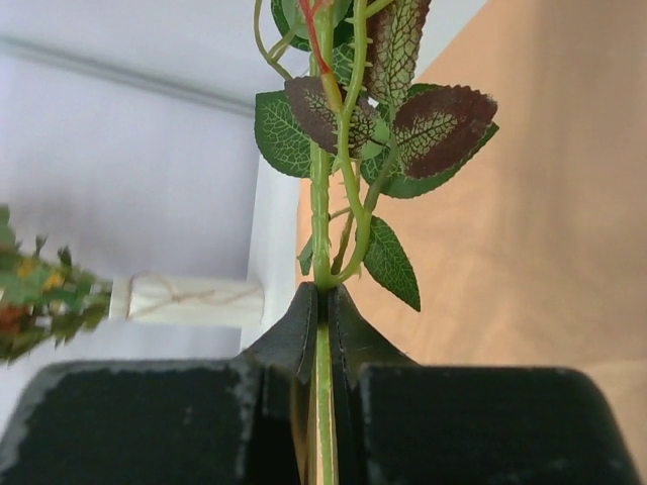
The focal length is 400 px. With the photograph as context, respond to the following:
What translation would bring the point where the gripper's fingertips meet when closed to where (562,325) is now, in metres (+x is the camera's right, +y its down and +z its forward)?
(0.126, 0.026, 0.059)

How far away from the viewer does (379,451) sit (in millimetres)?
30

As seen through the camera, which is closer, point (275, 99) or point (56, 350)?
point (275, 99)

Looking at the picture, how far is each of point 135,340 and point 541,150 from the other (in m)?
0.76

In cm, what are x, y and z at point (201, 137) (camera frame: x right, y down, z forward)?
(-26.2, -22.2, 81.6)

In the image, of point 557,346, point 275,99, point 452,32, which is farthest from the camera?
point 452,32

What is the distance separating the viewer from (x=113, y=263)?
0.74 metres

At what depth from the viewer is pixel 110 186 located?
0.74m

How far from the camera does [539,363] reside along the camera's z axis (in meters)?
0.22

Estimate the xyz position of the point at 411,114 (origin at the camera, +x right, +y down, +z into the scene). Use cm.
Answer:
(2.4, -3.7, 11.1)

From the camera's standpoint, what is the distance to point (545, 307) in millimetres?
219

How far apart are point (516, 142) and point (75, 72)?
79.3 cm

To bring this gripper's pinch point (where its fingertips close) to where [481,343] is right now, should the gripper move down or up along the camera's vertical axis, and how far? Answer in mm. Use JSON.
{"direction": "down", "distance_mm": 47}

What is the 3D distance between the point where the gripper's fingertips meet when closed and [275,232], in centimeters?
54.7

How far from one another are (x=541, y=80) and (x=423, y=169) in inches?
7.03

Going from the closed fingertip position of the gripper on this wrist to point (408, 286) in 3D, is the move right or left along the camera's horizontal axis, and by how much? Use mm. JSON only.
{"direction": "right", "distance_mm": 29}

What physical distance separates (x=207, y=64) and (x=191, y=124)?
154mm

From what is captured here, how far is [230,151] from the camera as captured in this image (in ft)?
2.76

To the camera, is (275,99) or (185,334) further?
(185,334)

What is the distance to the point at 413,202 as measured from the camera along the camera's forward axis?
339mm

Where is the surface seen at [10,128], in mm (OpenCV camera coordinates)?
(-550, -201, 677)

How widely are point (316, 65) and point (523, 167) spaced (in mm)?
178

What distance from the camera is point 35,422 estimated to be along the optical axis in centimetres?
3.1

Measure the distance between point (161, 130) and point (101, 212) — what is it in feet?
0.65

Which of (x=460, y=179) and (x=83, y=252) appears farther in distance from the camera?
(x=83, y=252)

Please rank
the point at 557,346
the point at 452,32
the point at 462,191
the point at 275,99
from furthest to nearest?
the point at 452,32 → the point at 462,191 → the point at 557,346 → the point at 275,99

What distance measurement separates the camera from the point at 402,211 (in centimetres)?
35.1
